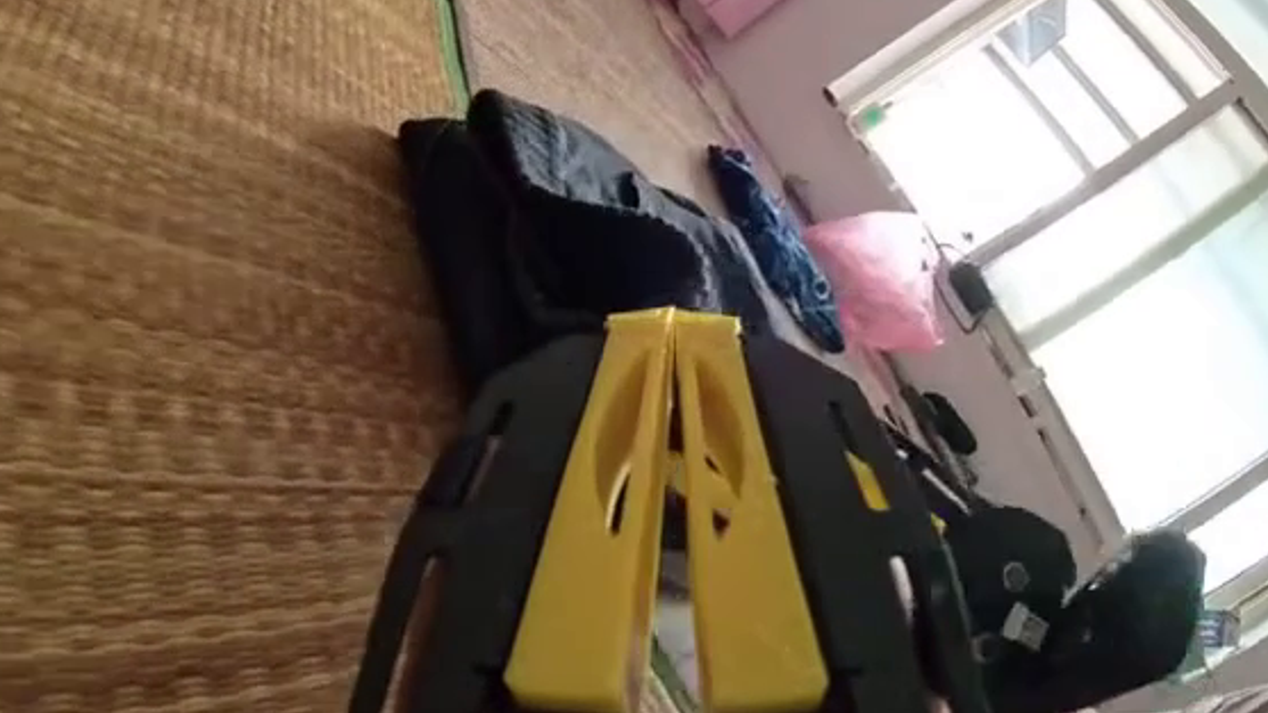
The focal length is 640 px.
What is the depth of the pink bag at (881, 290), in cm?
151.9
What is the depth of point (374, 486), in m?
0.200
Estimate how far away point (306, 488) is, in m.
0.175
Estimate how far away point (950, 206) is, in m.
2.127
